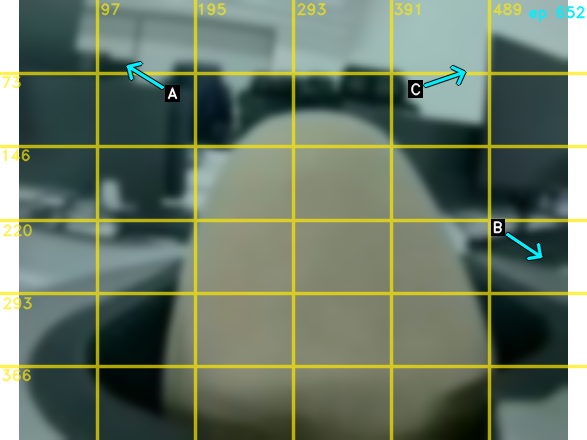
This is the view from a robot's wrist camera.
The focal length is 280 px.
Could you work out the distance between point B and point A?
Approx. 3.89 metres

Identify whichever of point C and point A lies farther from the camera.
Point A

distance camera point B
Approx. 0.47 metres

